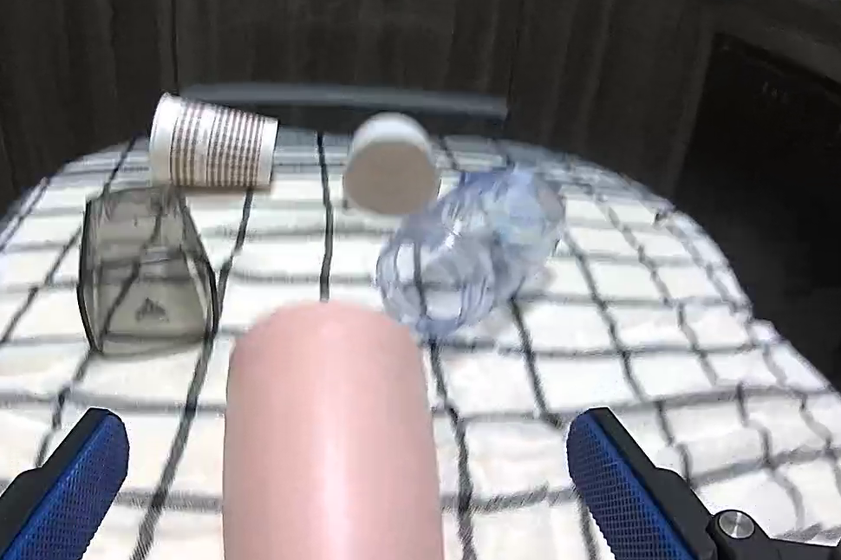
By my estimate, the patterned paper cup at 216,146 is 38.5 cm from the camera.
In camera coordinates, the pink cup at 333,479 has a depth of 12.3 cm.
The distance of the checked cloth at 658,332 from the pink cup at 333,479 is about 25.7 cm.
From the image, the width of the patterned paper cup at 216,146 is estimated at 6.7 cm.
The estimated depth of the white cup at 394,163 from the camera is 35.8 cm.
